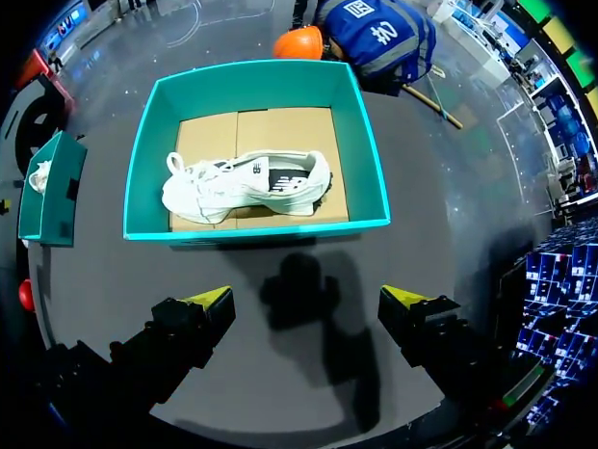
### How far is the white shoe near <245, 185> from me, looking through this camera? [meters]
Roughly 0.262 meters from the viewpoint.

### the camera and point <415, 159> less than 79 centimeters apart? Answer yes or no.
yes

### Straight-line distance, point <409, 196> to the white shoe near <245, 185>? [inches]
Best guess: 13.9 inches.

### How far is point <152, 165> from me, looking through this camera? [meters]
Looks like 0.282 meters.

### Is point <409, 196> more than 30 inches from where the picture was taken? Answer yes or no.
no

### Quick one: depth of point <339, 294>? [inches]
The camera is 14.3 inches from point <339, 294>.

